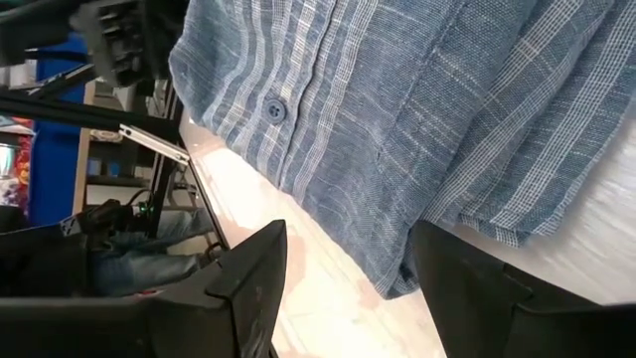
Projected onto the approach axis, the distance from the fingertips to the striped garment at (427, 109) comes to 2.5 cm.
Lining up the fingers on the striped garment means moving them 2.9 cm right and 3.9 cm up.
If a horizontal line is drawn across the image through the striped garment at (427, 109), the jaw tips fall below it.
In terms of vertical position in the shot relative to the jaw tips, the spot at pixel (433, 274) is further down.
